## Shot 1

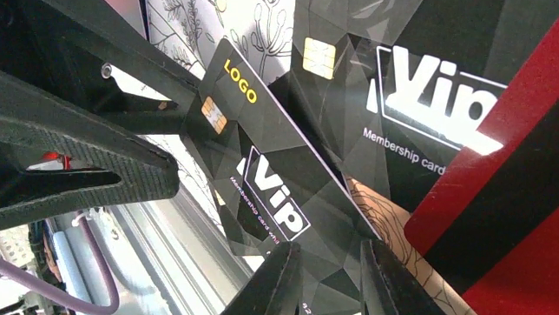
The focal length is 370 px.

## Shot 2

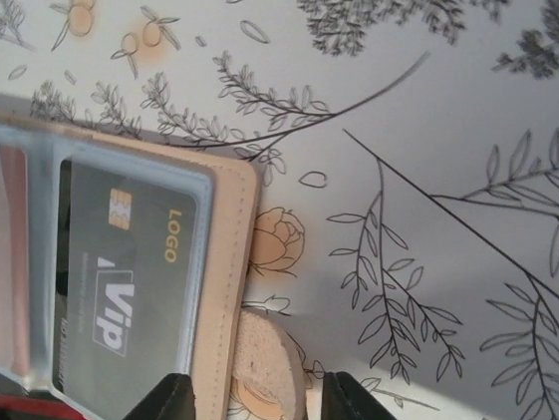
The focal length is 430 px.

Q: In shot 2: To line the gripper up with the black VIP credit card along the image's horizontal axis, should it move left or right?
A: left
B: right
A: A
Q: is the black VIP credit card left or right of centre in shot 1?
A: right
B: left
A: A
